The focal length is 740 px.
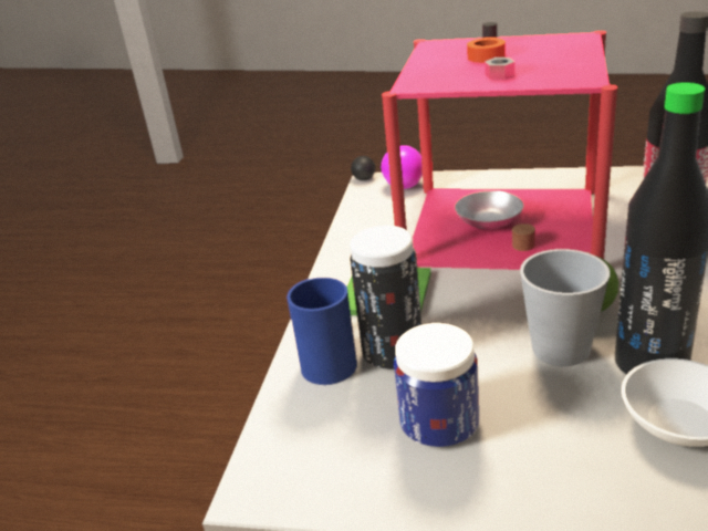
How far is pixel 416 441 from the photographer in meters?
0.722

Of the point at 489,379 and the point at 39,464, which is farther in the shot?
the point at 39,464

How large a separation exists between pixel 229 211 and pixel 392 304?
7.148 feet

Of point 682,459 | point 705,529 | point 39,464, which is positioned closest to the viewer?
point 705,529

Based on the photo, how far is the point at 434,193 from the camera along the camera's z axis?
1.191 metres

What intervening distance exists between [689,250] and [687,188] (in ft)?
0.194

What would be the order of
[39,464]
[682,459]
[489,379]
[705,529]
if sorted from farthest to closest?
1. [39,464]
2. [489,379]
3. [682,459]
4. [705,529]

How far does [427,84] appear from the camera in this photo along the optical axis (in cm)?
90.8

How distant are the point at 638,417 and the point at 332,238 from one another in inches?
21.72

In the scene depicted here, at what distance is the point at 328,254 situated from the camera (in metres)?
1.069

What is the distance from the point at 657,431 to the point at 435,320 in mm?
305

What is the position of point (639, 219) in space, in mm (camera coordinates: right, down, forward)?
(267, -43, 690)

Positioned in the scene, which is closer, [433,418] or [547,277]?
[433,418]

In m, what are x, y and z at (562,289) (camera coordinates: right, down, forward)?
(0.235, 0.027, 0.831)

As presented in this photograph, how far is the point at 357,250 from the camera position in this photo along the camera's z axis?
76.6cm

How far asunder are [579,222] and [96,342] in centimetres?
161.0

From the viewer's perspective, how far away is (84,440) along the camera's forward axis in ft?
6.036

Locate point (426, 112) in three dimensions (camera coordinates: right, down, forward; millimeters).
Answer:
(111, -235, 1134)

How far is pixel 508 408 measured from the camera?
2.484ft

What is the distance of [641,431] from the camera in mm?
710

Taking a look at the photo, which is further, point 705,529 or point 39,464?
point 39,464

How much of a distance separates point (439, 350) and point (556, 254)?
0.687 feet

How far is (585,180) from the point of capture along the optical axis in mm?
1137
